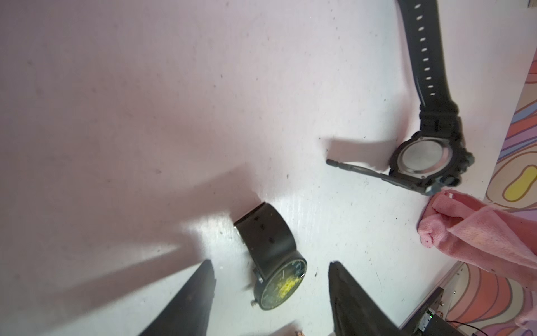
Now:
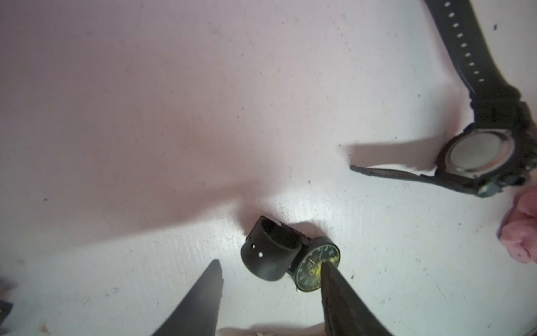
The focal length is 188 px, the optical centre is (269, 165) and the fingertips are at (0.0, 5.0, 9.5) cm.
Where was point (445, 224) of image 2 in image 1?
[388, 219]
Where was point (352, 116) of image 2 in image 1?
[333, 108]
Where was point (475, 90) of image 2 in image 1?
[425, 102]
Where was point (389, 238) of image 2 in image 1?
[348, 234]
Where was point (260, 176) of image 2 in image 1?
[235, 165]
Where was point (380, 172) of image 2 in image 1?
[356, 167]
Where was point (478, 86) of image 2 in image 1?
[428, 99]
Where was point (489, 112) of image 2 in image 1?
[433, 123]
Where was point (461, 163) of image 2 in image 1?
[410, 165]
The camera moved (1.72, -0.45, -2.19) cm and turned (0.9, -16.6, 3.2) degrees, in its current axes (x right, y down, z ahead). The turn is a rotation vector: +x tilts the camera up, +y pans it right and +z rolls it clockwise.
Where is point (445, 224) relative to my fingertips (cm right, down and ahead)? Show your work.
In image 1: (388, 219)
Lens distortion: small
With the camera's turn undone = (388, 219) rotated by (-0.9, 16.6, -3.2) degrees = (490, 228)
Shift in x = 490 - 445 = 45 px
Pixels from centre = 490 - 269 = 221 px
Depth = (focal length * move right - pixels from centre * move ahead) / shift = (188 * 1.72 - 221 * (-2.19)) / 45 = (323.36 - (-483.99)) / 45 = 807.35 / 45 = 17.9 cm
Right of the camera ~ 16.8 cm
Down from the camera ~ 5.3 cm
Offset = (right, down, depth) - fingertips = (16.8, 5.3, 17.9) - (0.0, 5.0, 9.5) = (16.8, 0.3, 8.4) cm
Would closing now pinch that exact spot? no
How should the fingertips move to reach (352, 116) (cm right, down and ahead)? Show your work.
In image 1: (333, 108)
Lens distortion: small
With the camera's turn undone = (333, 108) rotated by (-0.9, 16.6, -3.2) degrees = (398, 97)
Shift in x = 398 - 352 = 46 px
Pixels from centre = 398 - 269 = 129 px
Depth = (focal length * move right - pixels from centre * move ahead) / shift = (188 * 1.72 - 129 * (-2.19)) / 46 = (323.36 - (-282.51)) / 46 = 605.87 / 46 = 13.2 cm
Right of the camera ~ 5.9 cm
Down from the camera ~ -3.3 cm
Offset = (right, down, depth) - fingertips = (5.9, -3.3, 13.2) - (0.0, 5.0, 9.5) = (5.9, -8.3, 3.7) cm
Would closing now pinch that exact spot? no
